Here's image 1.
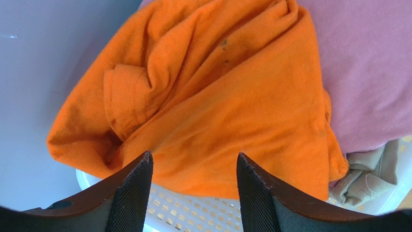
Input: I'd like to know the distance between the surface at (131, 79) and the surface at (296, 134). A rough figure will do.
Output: Around 13 centimeters, point to point.
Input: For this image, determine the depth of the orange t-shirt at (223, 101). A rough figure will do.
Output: Looks like 16 centimeters.
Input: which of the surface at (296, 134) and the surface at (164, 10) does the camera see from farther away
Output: The more distant is the surface at (296, 134).
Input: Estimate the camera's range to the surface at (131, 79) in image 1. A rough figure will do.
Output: Its depth is about 15 centimeters.
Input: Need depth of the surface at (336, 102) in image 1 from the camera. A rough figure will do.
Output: That's 20 centimeters.
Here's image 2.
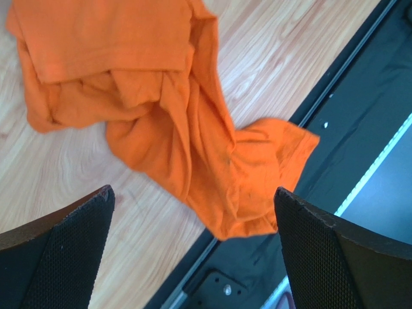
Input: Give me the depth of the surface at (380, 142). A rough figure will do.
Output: I'd say 40 centimeters.
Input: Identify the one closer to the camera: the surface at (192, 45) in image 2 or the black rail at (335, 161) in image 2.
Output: That would be the surface at (192, 45) in image 2.
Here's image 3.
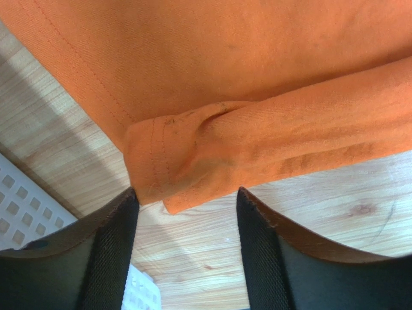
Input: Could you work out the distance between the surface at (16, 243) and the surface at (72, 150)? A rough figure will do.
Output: Estimated: 6 centimeters.
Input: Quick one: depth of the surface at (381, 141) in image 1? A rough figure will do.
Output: 21 centimeters from the camera.
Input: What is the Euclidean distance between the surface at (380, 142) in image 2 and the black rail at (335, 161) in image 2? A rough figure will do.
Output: Straight line: 7 centimeters.
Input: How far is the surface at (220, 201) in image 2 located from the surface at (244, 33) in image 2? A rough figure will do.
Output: About 20 centimeters.
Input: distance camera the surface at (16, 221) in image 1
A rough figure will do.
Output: The depth is 4 centimeters.
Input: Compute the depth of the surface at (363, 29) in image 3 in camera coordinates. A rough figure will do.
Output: Depth: 12 centimeters.
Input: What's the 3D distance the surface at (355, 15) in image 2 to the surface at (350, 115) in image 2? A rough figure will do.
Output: roughly 12 centimeters
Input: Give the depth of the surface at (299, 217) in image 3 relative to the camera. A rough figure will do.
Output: 20 centimeters, roughly.
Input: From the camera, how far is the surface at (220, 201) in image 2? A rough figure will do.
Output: 31 centimeters from the camera.
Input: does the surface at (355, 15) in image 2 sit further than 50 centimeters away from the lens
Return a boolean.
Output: False
